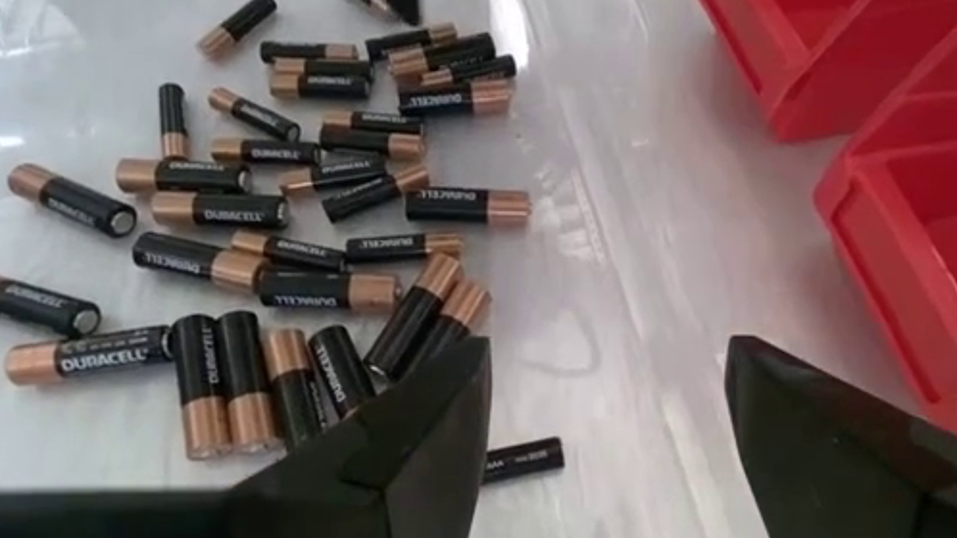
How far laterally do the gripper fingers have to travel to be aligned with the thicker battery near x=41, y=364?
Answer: Best guess: 7.1 in left.
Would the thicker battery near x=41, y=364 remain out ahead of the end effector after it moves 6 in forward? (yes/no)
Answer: No
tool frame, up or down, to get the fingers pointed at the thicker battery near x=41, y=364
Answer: Move the gripper down.
